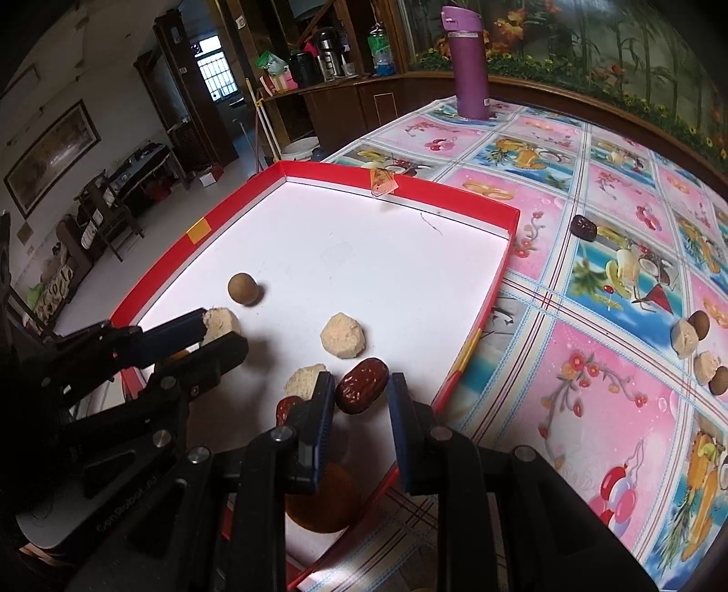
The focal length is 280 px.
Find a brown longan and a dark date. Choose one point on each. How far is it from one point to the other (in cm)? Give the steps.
Brown longan: pixel (243, 288), depth ≈ 17.6 cm
Dark date: pixel (584, 226), depth ≈ 16.9 cm
Difference across the image ≈ 26.8 cm
Depth difference = 17.6 − 16.9 = 0.7 cm
Total distance = √(difference across the image² + depth difference²) = √(26.8² + 0.7²) = 26.8 cm
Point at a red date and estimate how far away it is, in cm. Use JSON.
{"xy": [362, 386], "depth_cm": 11.5}
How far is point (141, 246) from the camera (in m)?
2.203
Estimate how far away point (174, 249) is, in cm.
22.4
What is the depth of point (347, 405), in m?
0.113
